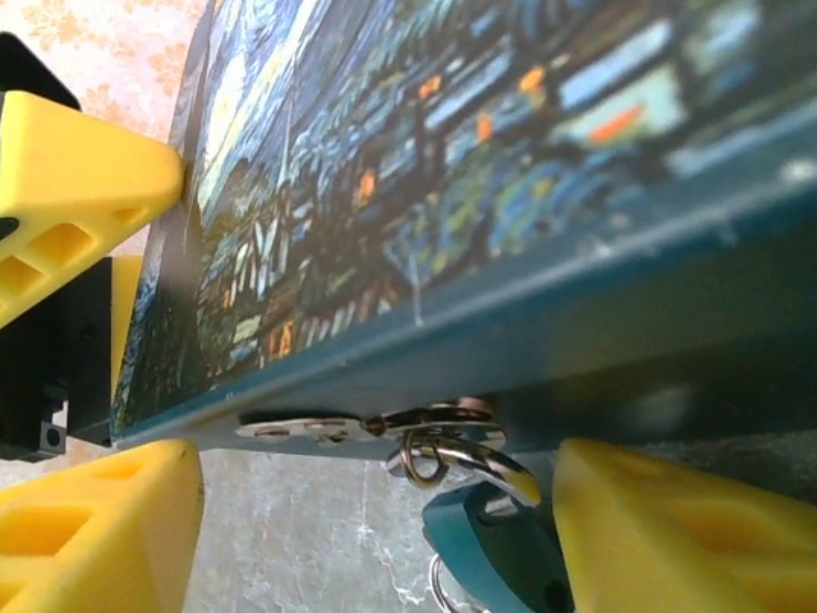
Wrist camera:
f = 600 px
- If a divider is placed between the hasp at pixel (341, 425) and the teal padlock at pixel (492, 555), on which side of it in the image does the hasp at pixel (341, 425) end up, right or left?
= left
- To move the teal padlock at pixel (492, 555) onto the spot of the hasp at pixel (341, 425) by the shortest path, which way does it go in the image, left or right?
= left
